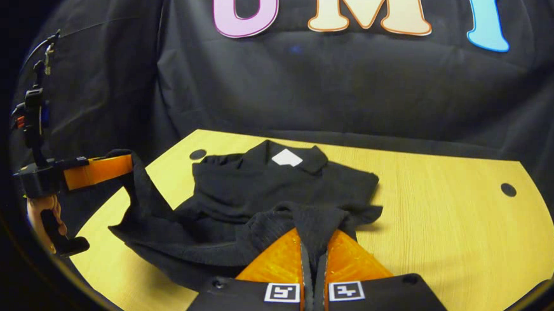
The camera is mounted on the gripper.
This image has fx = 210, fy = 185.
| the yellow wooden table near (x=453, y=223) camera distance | 9.2 inches |
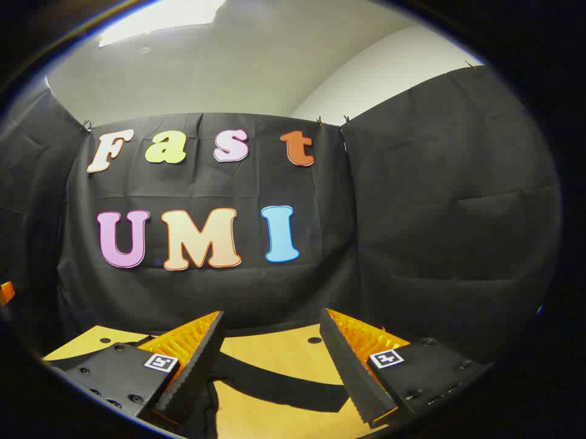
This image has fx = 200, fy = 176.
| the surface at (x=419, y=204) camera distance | 28.6 inches |
